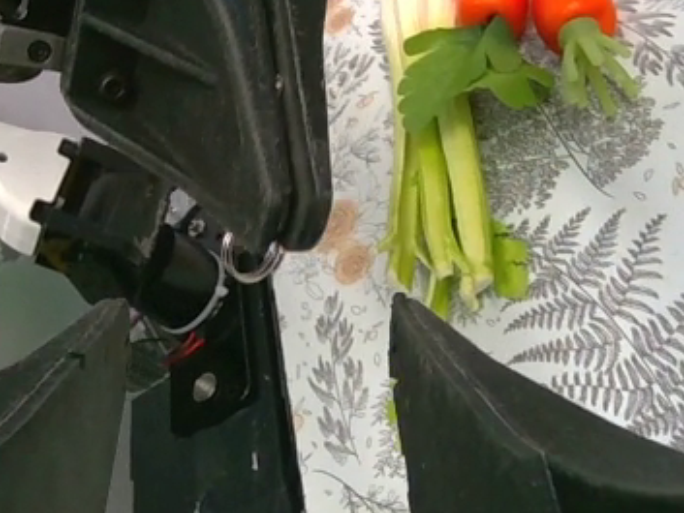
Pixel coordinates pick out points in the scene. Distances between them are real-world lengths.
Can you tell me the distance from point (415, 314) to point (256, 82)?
0.051m

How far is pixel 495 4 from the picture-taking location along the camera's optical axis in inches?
18.33

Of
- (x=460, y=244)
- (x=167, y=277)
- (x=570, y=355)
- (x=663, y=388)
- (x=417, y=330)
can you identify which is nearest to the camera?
(x=417, y=330)

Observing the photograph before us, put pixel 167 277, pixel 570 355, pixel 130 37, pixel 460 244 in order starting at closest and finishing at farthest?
pixel 130 37, pixel 570 355, pixel 460 244, pixel 167 277

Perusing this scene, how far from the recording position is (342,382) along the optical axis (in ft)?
1.435

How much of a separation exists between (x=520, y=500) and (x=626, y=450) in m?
0.013

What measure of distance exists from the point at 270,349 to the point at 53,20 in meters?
0.329

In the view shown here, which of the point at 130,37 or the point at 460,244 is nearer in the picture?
the point at 130,37

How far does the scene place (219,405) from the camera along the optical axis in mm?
483

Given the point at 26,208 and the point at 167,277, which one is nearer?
the point at 26,208

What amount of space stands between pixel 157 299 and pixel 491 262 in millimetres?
220

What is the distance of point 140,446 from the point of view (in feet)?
1.695

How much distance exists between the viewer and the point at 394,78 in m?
0.494

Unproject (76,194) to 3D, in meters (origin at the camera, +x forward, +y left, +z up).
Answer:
(0.438, 0.158, 0.037)

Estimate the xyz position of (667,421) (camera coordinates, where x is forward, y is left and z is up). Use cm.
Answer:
(32.5, -13.1, -6.6)

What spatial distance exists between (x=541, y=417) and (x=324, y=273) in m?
0.402

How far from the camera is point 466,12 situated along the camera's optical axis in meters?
0.472

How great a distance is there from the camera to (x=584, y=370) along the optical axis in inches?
14.05

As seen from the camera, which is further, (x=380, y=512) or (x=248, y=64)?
(x=380, y=512)

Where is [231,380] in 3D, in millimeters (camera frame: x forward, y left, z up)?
(487, 71, -79)

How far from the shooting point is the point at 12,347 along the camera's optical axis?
702 millimetres

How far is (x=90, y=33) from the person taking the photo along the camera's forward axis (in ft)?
0.560

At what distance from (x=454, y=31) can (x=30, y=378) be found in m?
0.408
